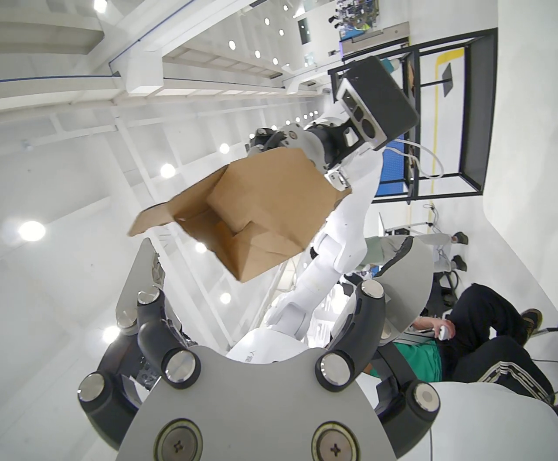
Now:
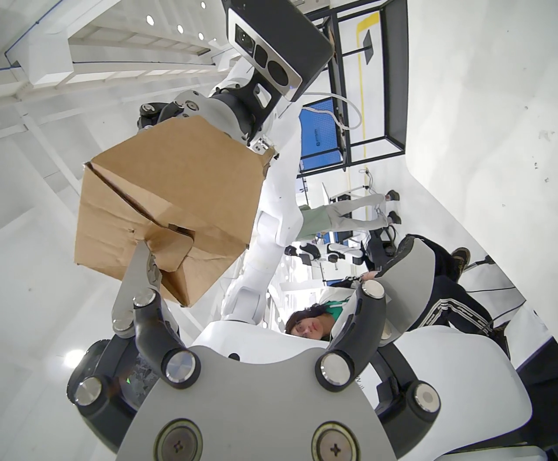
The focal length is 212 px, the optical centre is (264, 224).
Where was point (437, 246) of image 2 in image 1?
[506, 303]
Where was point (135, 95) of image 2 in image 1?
[209, 111]
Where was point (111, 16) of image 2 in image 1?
[200, 40]
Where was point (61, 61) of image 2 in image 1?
[154, 76]
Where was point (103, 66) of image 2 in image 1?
[188, 83]
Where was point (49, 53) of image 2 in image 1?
[145, 67]
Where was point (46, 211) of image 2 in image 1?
[121, 201]
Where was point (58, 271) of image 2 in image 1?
[120, 254]
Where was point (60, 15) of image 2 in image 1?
[158, 34]
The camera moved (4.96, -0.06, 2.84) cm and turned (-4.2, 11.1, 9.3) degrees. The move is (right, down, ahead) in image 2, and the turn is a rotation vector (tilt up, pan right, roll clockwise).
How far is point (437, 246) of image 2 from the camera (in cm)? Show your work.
Same point in image 1: (506, 303)
Lens distortion: too large to triangulate
Depth by eye ≈ 97.6 cm
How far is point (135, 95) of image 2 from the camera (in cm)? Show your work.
Same point in image 1: (209, 111)
Lens distortion: small
Without the rotation = (209, 111) rotated by (4.2, -11.1, -9.3) degrees = (137, 95)
Parallax in x = 137 - 135 = 2 px, too small to triangulate
Depth by eye ≈ 377.8 cm
